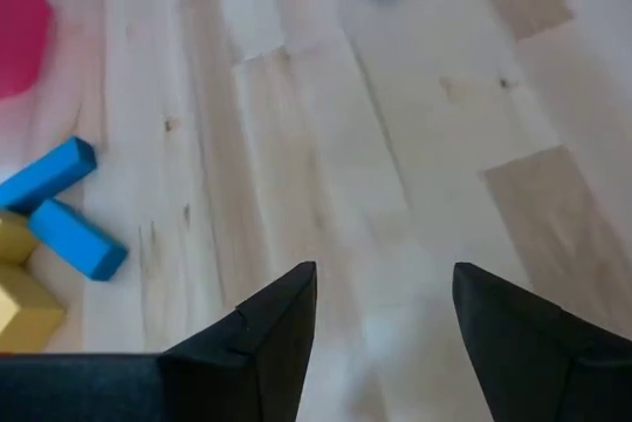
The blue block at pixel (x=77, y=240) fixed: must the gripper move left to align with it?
yep
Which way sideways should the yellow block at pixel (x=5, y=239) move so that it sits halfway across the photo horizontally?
right
